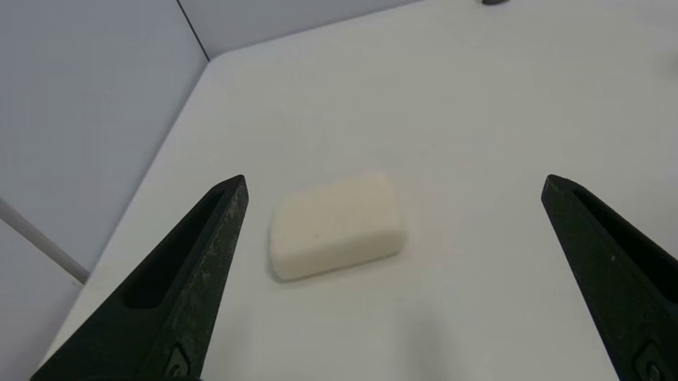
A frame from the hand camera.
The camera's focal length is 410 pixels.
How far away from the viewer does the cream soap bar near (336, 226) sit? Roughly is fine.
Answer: Around 25cm.
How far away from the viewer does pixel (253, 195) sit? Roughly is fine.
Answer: Around 34cm.
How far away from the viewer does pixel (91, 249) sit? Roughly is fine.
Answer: Around 34cm.
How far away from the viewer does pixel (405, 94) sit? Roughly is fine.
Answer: Around 39cm.
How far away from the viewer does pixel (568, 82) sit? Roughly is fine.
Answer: Around 33cm.
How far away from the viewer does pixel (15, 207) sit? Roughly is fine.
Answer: Around 29cm.
